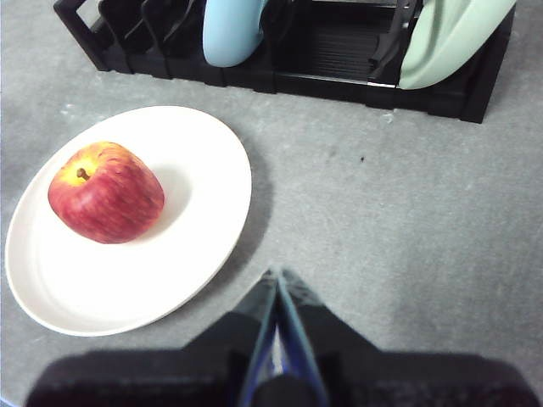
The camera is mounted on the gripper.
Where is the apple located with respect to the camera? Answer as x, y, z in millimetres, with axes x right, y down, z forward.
[-116, -5, 256]
